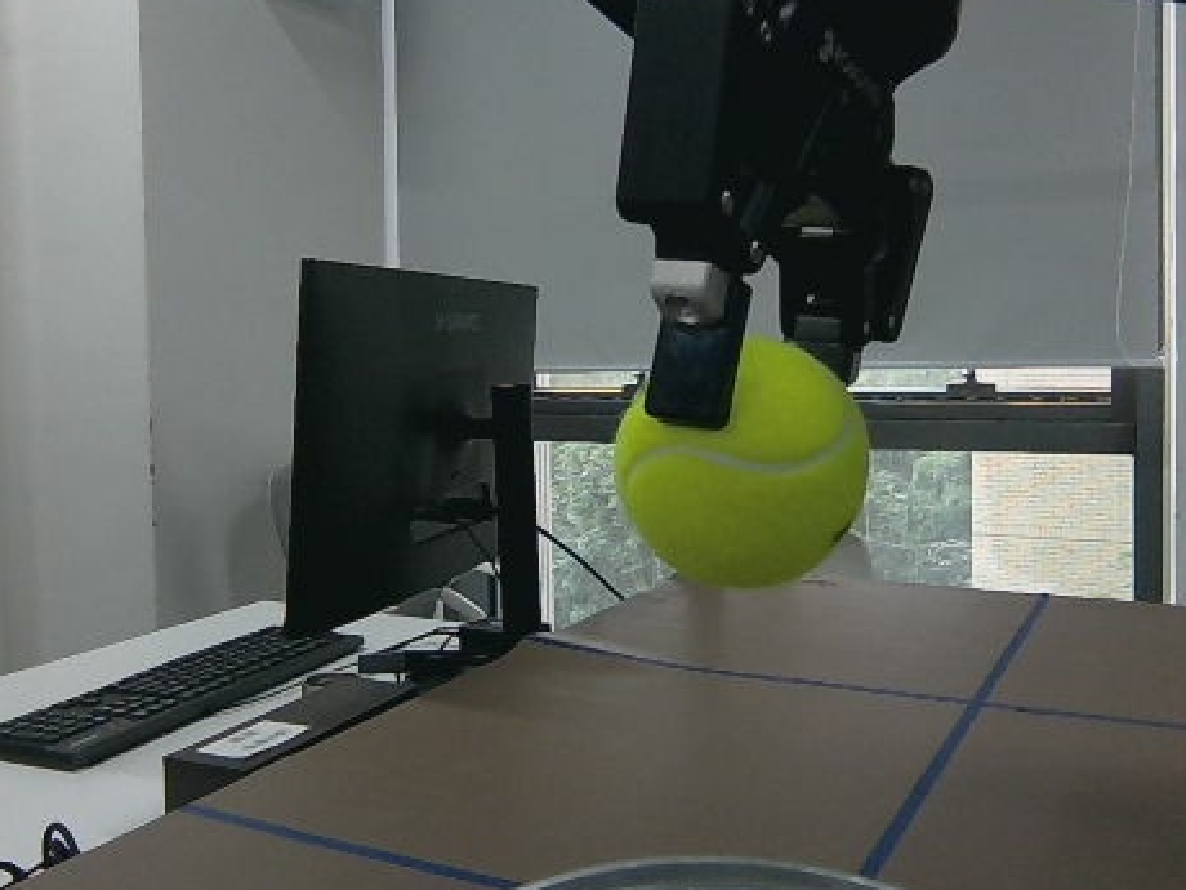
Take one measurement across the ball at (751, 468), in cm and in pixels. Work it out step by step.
Real size ≈ 6.8 cm
Endpoints: (634, 529), (861, 412)
Apparent size = √((861 − 634)² + (529 − 412)²) = 255 px
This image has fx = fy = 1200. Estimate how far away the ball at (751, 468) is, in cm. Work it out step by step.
Distance from the camera = focal length × real size ÷ apparent size = 1200 × 6.8 ÷ 255 = 32.0 cm
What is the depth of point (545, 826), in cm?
69.1
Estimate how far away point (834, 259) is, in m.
0.363
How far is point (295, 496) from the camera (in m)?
0.975
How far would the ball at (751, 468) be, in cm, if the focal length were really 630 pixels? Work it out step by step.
Distance from the camera = focal length × real size ÷ apparent size = 630 × 6.8 ÷ 255 = 16.8 cm
